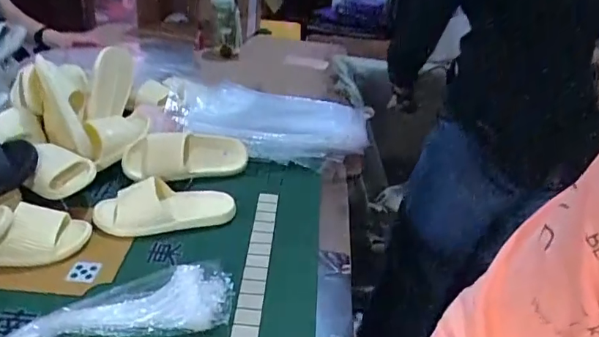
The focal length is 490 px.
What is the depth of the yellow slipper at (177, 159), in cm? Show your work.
Edges: (122, 156), (248, 157)
True span across the view ≈ 27.2 cm
Span in pixels = sqrt((248 - 122)^2 + (157 - 156)^2) = 126 px
Distance = focal length * true span / span in pixels = 490 * 27.2 / 126 = 105.8 cm
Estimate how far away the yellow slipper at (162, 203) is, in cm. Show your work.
Edges: (92, 220), (235, 200)
True span across the view ≈ 27.0 cm
Span in pixels = sqrt((235 - 92)^2 + (220 - 200)^2) = 144 px
Distance = focal length * true span / span in pixels = 490 * 27.0 / 144 = 91.9 cm
